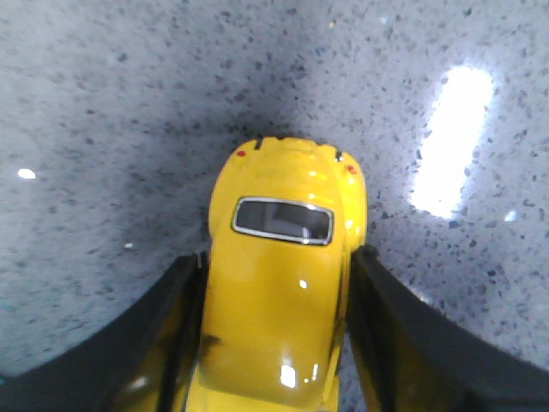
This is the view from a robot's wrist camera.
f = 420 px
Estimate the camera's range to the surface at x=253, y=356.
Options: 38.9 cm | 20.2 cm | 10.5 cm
10.5 cm
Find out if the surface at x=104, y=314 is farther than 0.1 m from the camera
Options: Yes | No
Yes
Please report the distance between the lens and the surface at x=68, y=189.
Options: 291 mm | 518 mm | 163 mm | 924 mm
163 mm
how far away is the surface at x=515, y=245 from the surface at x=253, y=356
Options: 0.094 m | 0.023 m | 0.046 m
0.094 m
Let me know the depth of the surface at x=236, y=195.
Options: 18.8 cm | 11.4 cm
11.4 cm
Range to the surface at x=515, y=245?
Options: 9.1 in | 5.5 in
5.5 in
